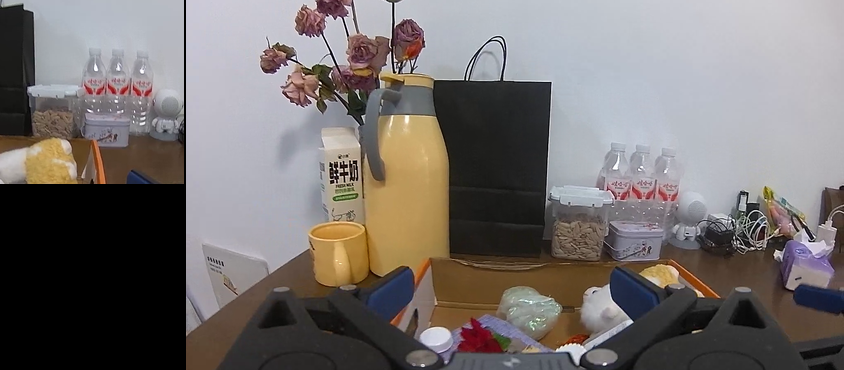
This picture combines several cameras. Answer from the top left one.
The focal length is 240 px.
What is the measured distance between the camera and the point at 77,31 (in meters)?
0.635

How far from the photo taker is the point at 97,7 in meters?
0.628

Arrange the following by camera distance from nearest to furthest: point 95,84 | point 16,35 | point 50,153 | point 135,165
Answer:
point 50,153
point 135,165
point 16,35
point 95,84

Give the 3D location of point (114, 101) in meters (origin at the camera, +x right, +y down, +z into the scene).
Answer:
(0.058, 0.023, 0.606)

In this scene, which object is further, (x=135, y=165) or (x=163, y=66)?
(x=163, y=66)

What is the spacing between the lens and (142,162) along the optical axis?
0.460 m

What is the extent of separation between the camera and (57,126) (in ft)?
1.726

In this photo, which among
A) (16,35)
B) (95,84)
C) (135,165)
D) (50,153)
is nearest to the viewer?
(50,153)

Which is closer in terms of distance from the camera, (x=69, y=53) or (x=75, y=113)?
(x=75, y=113)

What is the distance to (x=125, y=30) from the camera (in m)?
0.636

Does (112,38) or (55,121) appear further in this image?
(112,38)

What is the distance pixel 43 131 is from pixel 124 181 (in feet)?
0.781

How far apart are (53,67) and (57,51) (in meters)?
0.046

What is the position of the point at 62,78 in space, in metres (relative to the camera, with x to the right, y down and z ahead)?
(-0.081, -0.038, 0.651)

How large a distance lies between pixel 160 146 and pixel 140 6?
37.3 centimetres

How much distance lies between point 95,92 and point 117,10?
0.236m

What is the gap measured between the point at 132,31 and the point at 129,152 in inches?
12.69

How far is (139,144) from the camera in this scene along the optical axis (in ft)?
1.860

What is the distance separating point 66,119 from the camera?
0.525 m

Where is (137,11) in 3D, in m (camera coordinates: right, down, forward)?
(0.130, -0.223, 0.630)

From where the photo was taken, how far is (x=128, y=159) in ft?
1.535

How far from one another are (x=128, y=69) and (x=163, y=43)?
5.24 inches

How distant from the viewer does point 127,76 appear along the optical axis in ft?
2.012
